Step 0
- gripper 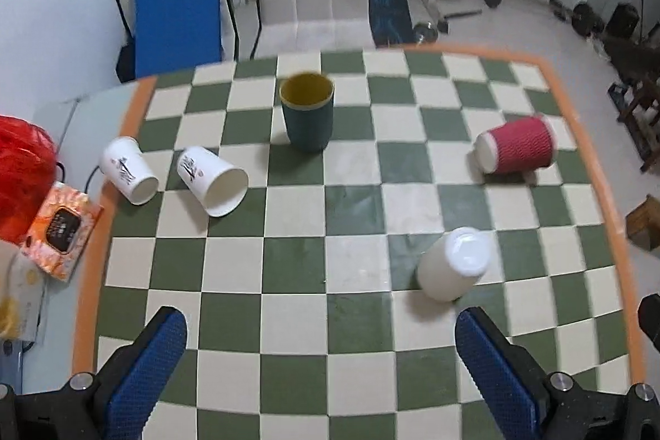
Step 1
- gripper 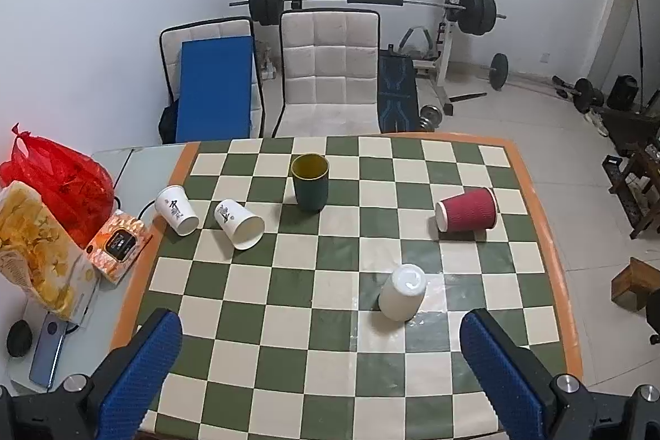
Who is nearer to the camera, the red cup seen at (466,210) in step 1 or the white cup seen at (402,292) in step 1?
white cup
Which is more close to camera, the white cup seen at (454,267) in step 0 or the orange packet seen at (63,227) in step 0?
white cup
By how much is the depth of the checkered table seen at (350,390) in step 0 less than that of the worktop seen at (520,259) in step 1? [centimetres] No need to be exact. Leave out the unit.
25
